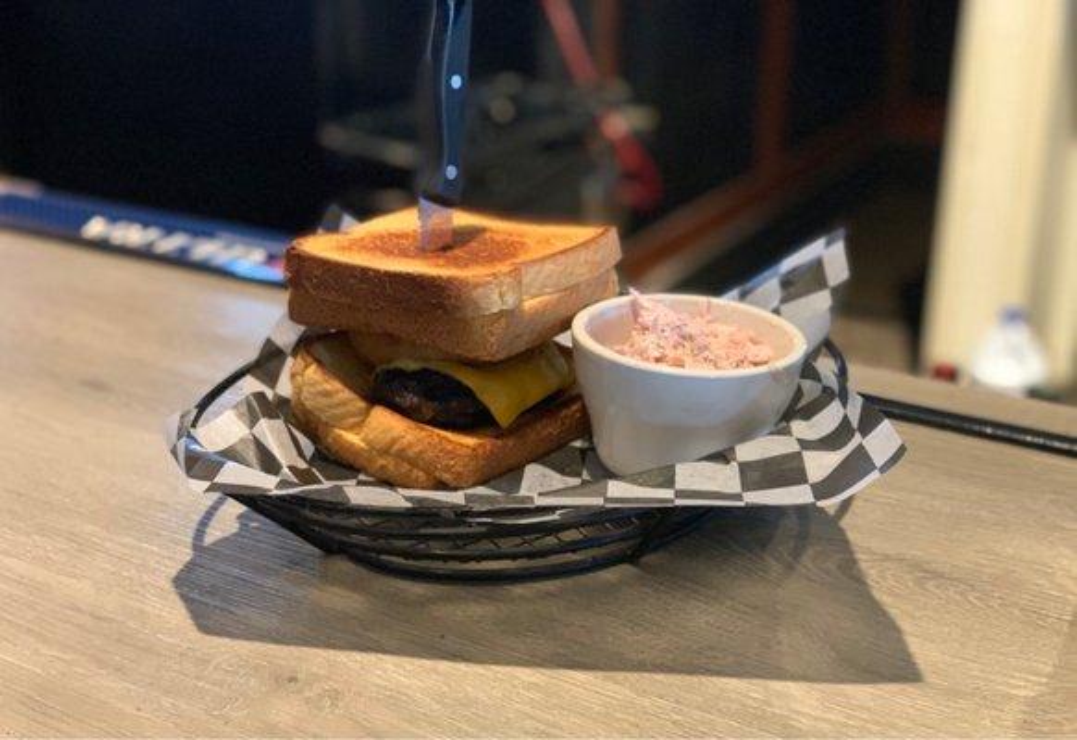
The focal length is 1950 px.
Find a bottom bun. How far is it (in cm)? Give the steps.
Location: (417, 439)
Edges: (295, 406), (580, 435)
Span in the image = √((580 − 295)² + (435 − 406)²) = 286 px
True span ≈ 10.5 cm
Distance = focal length × true span ÷ span in the image = 1950 × 10.5 ÷ 286 = 71.6 cm
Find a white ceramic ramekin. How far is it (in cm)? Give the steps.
Location: (678, 394)
Edges: (583, 394), (798, 378)
Span in the image = √((798 − 583)² + (394 − 378)²) = 216 px
True span ≈ 7.7 cm
Distance = focal length × true span ÷ span in the image = 1950 × 7.7 ÷ 216 = 69.5 cm
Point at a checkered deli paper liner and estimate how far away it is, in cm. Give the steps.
Location: (574, 472)
Edges: (180, 461), (879, 417)
Span in the image = √((879 − 180)² + (461 − 417)²) = 700 px
True span ≈ 25.0 cm
Distance = focal length × true span ÷ span in the image = 1950 × 25.0 ÷ 700 = 69.6 cm
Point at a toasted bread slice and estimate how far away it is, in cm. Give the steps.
Location: (448, 271)
Edges: (285, 271), (618, 256)
Span in the image = √((618 − 285)² + (271 − 256)²) = 333 px
True span ≈ 12.5 cm
Distance = focal length × true span ÷ span in the image = 1950 × 12.5 ÷ 333 = 73.2 cm
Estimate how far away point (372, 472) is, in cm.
71.3
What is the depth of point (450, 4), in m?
0.700
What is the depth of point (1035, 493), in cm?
76.5
